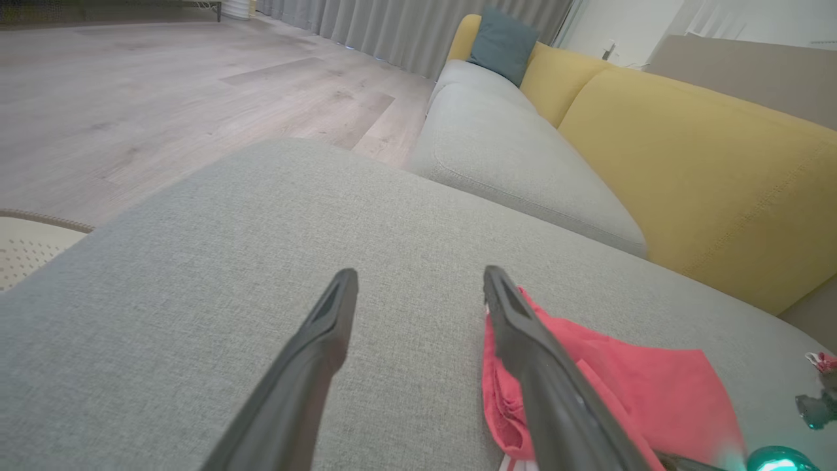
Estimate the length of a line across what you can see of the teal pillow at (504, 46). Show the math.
True size ≈ 43.2 cm
Edges: (478, 33), (527, 58)
Size in pixels = √((527 − 478)² + (58 − 33)²) = 55 px
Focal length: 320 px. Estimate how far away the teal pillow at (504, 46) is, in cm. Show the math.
Depth = focal length × true size / size in pixels = 320 × 43.2 / 55 = 251.3 cm
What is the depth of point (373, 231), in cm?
31.9
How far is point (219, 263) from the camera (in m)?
0.237
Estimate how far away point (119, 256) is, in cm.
22.2
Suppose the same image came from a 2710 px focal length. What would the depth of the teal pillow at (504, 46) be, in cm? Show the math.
Depth = focal length × true size / size in pixels = 2710 × 43.2 / 55 = 2128.6 cm
